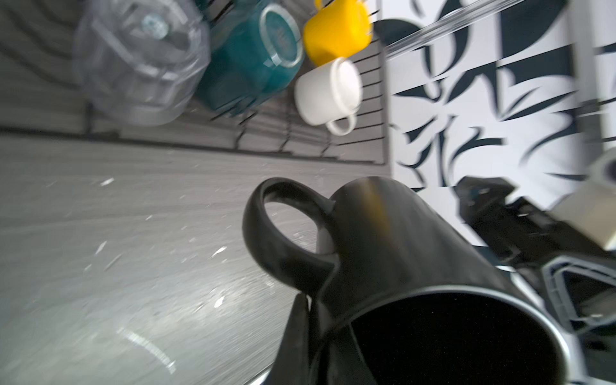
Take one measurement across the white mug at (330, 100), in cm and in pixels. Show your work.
Real span ≈ 10.9 cm
Endpoints: (300, 115), (362, 86)
Apparent span = √((362 − 300)² + (115 − 86)²) = 68 px
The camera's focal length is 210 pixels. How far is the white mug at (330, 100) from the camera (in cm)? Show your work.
Depth = focal length × real span / apparent span = 210 × 10.9 / 68 = 33.7 cm
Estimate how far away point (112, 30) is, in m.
0.119
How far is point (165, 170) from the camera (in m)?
0.231
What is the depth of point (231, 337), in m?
0.284
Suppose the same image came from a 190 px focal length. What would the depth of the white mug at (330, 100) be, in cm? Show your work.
Depth = focal length × real span / apparent span = 190 × 10.9 / 68 = 30.5 cm
